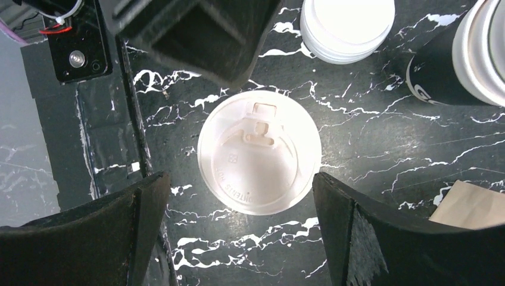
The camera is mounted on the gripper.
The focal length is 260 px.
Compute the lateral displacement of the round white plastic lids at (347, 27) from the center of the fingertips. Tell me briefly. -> About 98 millimetres to the right, I think.
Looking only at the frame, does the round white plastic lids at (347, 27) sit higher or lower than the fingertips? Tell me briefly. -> In the frame, the round white plastic lids at (347, 27) appears higher than the fingertips.
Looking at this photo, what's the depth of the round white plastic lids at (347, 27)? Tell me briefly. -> 239 millimetres.
